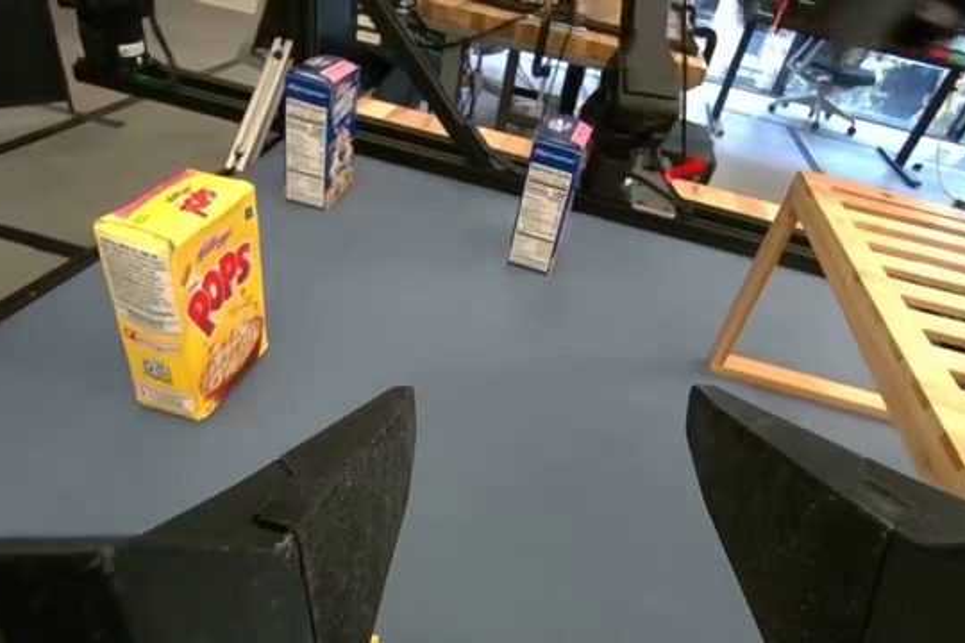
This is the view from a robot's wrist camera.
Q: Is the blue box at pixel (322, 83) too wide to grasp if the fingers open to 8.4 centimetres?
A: no
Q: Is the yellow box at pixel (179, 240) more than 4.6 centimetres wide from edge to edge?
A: yes
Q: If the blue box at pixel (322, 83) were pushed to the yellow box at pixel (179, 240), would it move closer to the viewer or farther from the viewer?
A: closer
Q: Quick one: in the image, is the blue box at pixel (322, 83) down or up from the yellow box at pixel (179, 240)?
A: up
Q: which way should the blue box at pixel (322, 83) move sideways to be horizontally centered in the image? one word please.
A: right
